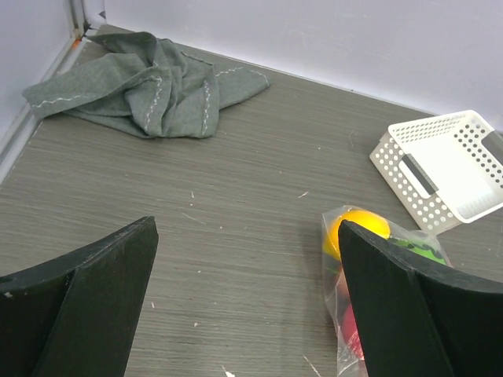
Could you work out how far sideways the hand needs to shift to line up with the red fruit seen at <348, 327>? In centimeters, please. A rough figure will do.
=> Right by 12 centimeters
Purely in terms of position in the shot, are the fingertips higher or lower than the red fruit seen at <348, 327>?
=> Higher
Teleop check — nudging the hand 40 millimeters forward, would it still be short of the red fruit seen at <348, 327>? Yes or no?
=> No
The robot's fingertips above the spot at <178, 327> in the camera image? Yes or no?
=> Yes
